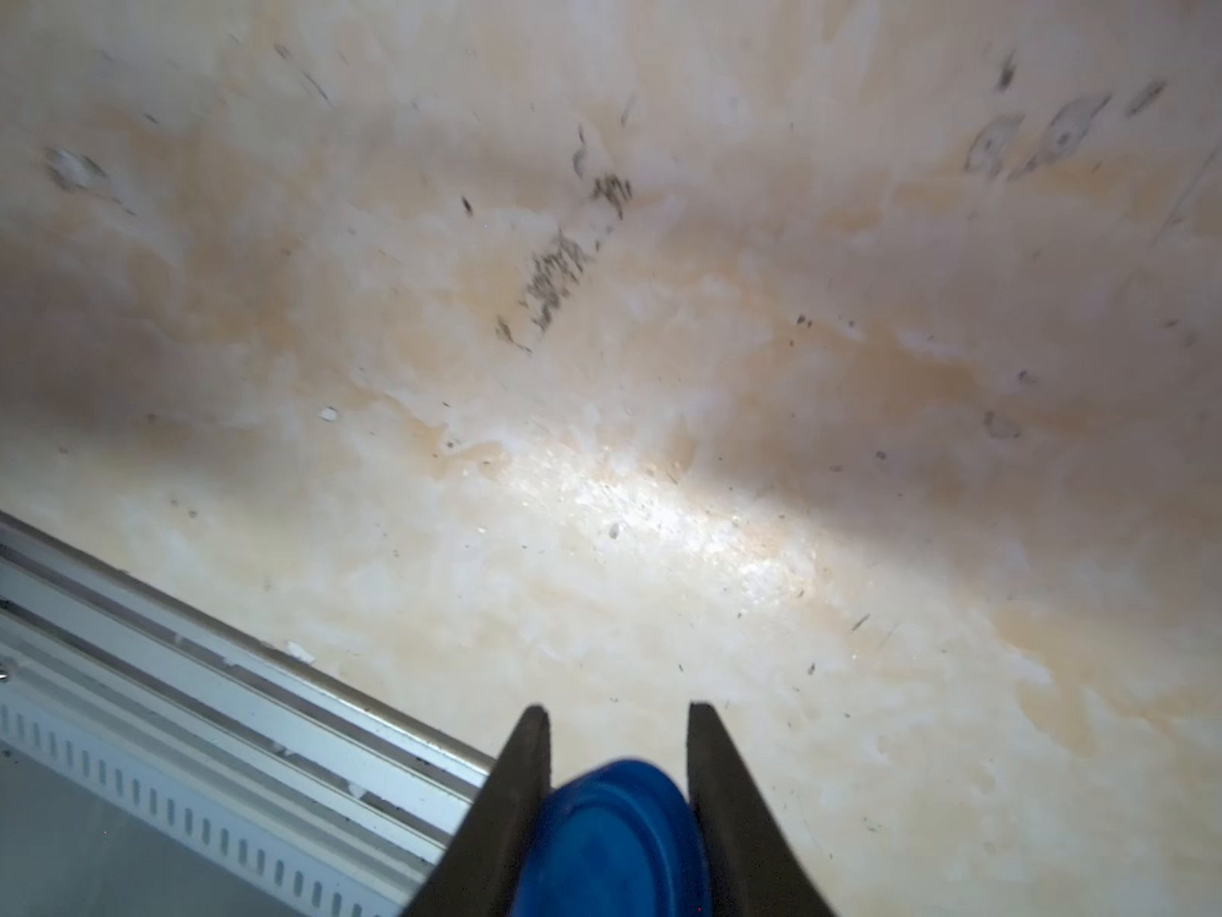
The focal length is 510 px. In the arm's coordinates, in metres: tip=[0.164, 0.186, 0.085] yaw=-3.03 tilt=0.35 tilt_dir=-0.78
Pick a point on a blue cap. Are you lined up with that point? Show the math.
Blue cap: pixel (611, 841)
Where the gripper would land: (624, 743)
Error right in the picture ~ 0.002 m
Error up in the picture ~ 0.003 m
Picture right, in the arm's axes = (cos(yaw), sin(yaw)) = (cos(-3.03), sin(-3.03)) = (-0.994, -0.111)
Picture up, in the arm's axes = (-sin(yaw), cos(yaw)) = (0.111, -0.994)
Move = error right * picture right + error up * picture up = 0.002 * (-0.994, -0.111) + 0.003 * (0.111, -0.994) = (-0.002, -0.003) m
New position = tip + move = (0.164, 0.186) + (-0.002, -0.003) = (0.162, 0.183) m
Distance to move = sqrt((-0.002)**2 + (-0.003)**2) = 0.004 m
Lined up (within 0.02 m)? 0.004 < 0.02, so yes
